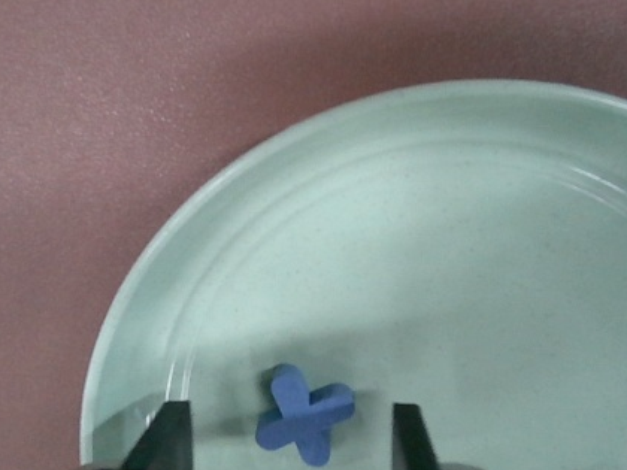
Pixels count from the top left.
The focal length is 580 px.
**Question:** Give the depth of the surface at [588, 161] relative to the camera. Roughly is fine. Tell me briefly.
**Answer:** Roughly 144 millimetres from the viewpoint.

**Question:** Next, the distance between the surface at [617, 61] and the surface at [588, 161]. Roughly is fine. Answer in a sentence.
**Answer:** It's about 29 millimetres.

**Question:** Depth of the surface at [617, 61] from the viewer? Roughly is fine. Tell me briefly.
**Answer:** Maybe 149 millimetres.

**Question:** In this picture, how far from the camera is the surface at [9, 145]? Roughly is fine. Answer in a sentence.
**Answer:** The camera is 159 millimetres from the surface at [9, 145].

